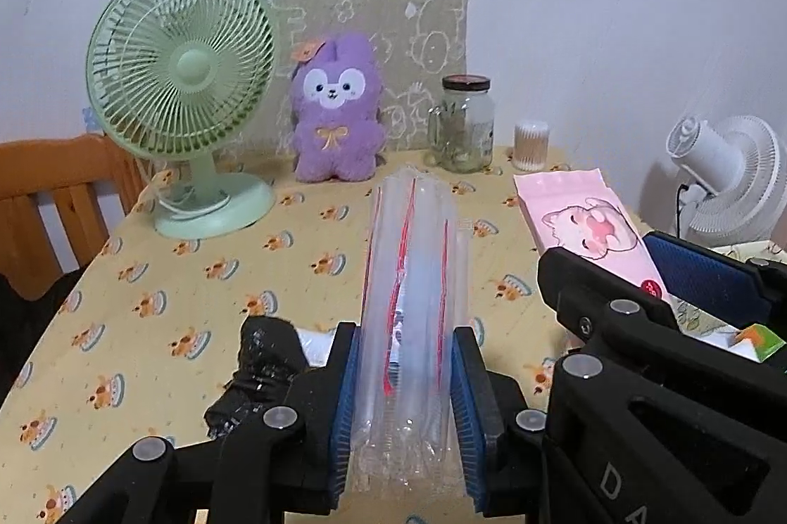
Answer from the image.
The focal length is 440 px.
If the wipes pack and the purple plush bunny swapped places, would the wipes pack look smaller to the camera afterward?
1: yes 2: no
1
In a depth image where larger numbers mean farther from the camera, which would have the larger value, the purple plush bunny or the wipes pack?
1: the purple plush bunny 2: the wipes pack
1
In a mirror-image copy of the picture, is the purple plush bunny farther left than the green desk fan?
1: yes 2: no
1
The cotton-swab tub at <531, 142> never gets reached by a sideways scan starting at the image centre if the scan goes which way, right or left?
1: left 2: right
1
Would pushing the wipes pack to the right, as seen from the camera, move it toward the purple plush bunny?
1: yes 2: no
2
